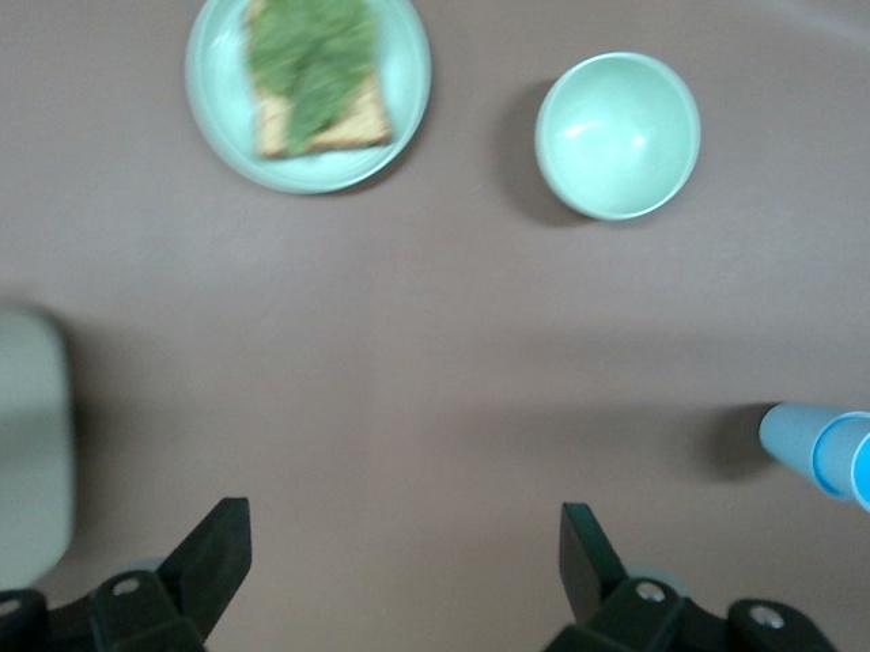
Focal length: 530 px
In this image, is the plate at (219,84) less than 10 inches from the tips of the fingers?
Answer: No
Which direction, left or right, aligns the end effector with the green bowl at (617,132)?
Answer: Right
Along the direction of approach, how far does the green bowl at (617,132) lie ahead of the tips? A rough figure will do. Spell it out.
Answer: Thirteen inches
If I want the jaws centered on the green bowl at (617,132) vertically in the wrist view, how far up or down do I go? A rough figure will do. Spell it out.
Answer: Up eight inches
